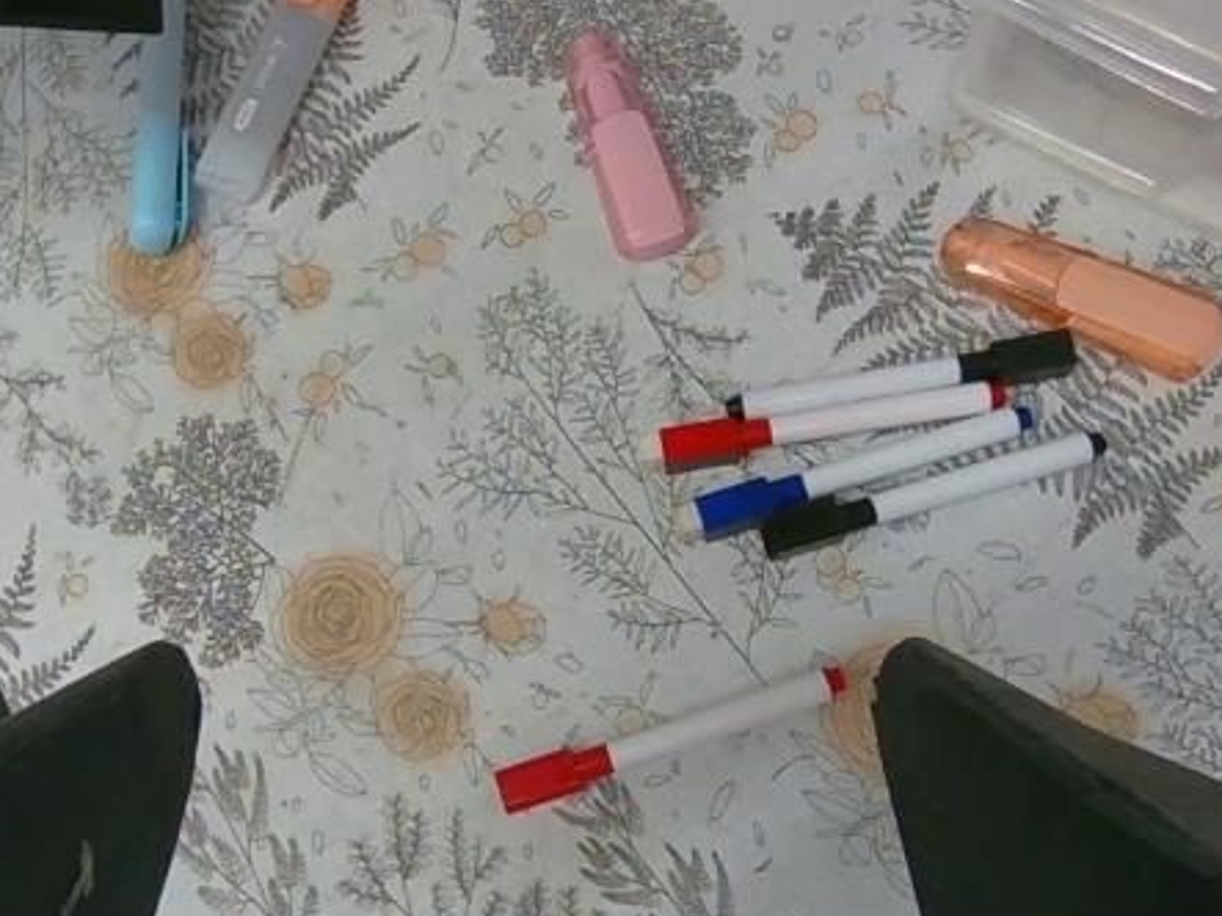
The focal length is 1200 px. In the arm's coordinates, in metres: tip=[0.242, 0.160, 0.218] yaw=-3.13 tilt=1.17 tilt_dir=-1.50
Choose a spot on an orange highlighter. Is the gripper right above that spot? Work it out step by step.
Orange highlighter: at (1143, 315)
Going straight down, the gripper lands at: (647, 786)
Offset right in the image ≈ 0.153 m
Offset up in the image ≈ 0.133 m
Image right, in the arm's axes = (cos(yaw), sin(yaw)) = (cos(-3.13), sin(-3.13)) = (-1.000, -0.012)
Image up, in the arm's axes = (-sin(yaw), cos(yaw)) = (0.012, -1.000)
Move = offset right * image right + offset up * image up = 0.153 * (-1.000, -0.012) + 0.133 * (0.012, -1.000) = (-0.151, -0.135) m
Target = tip + move = (0.242, 0.160) + (-0.151, -0.135) = (0.091, 0.025) m
Distance to move = sqrt((-0.151)^2 + (-0.135)^2) = 0.203 m
Lined up (within 0.02 m)? 0.203 >= 0.02, so no
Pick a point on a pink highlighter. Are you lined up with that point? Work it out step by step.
Pink highlighter: at (646, 211)
Going straight down, the gripper lands at: (647, 786)
Offset right in the image ≈ 0.006 m
Offset up in the image ≈ 0.180 m
Image right, in the arm's axes = (cos(yaw), sin(yaw)) = (cos(-3.13), sin(-3.13)) = (-1.000, -0.012)
Image up, in the arm's axes = (-sin(yaw), cos(yaw)) = (0.012, -1.000)
Move = offset right * image right + offset up * image up = 0.006 * (-1.000, -0.012) + 0.180 * (0.012, -1.000) = (-0.004, -0.180) m
Target = tip + move = (0.242, 0.160) + (-0.004, -0.180) = (0.238, -0.020) m
Distance to move = sqrt((-0.004)^2 + (-0.180)^2) = 0.180 m
Lined up (within 0.02 m)? 0.180 >= 0.02, so no
